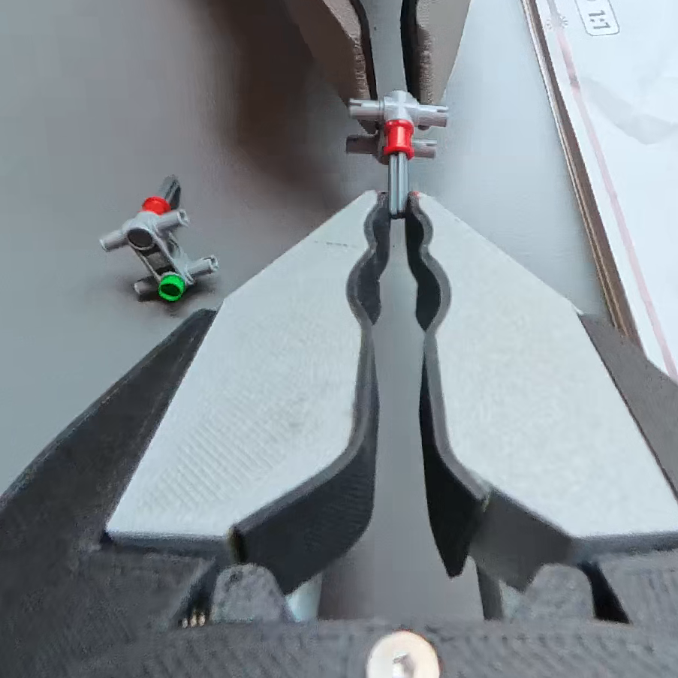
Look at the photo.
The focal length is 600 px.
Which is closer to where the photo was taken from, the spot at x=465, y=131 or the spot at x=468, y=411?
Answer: the spot at x=468, y=411
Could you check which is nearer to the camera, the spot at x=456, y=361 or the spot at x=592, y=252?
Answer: the spot at x=456, y=361
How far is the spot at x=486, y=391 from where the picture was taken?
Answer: approx. 8.2 cm
